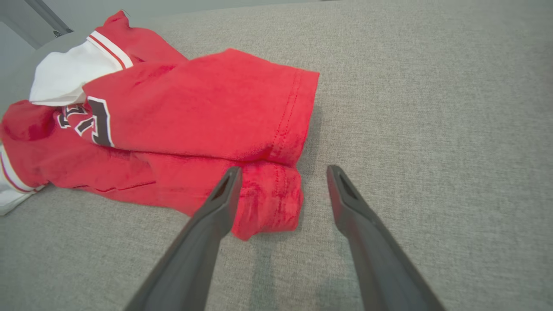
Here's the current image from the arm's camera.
In this picture, how far from the camera is pixel <446, 58>? [inches]
7.5 inches

What is the direct line distance between pixel <165, 140> and pixel <160, 82>? [inches]
1.9 inches

Compute the depth of pixel <165, 140> in camera coordinates. [inches]
5.5 inches

Nearer to camera: pixel <156, 68>, or pixel <67, 99>?
pixel <156, 68>

What depth would a depth sensor at the camera report for pixel <333, 57>? [inches]
8.4 inches

So how far is pixel <333, 57> from pixel <67, 99>? [inches]
10.8 inches

Tell me how far into the scene pixel <160, 82> sits, measured from the camera. [inches]
6.2 inches

How much distance separates the camera from pixel <122, 233>? [inches]
6.5 inches

